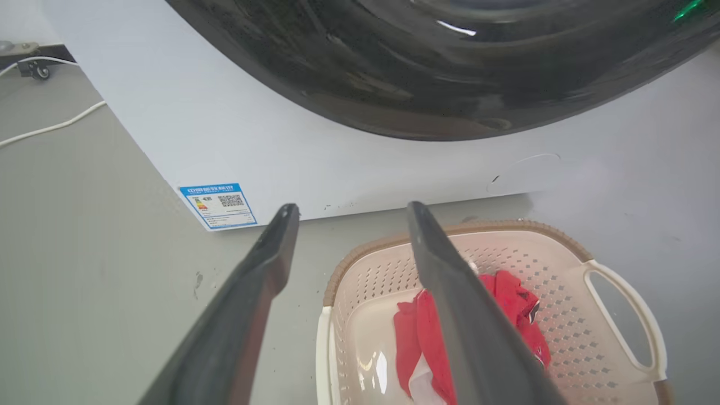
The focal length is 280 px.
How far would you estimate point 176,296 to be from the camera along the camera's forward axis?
399mm

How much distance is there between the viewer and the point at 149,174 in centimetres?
51.7

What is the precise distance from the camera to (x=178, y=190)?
1.067 feet

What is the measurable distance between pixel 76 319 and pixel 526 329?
60.2 cm

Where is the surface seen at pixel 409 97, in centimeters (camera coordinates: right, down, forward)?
(4.3, -8.1, 23.2)

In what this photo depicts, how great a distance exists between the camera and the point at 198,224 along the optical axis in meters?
0.464

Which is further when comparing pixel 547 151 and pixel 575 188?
pixel 575 188

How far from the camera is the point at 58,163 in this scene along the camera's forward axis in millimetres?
522

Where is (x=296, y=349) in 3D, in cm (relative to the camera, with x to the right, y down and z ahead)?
(-8.3, 20.9, 36.8)

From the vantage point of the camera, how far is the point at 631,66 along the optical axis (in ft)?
0.730

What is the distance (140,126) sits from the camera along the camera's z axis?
24.1cm

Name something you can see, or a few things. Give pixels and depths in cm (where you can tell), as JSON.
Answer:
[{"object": "basket", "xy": [562, 270], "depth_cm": 31.8}, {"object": "white cord", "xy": [52, 127]}]

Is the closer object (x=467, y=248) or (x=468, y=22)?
(x=468, y=22)

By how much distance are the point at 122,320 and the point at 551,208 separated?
2.391ft

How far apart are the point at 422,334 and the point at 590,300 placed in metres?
0.189

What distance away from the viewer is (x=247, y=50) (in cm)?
17.3

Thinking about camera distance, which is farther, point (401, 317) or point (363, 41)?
point (401, 317)

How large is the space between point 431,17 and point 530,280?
333mm
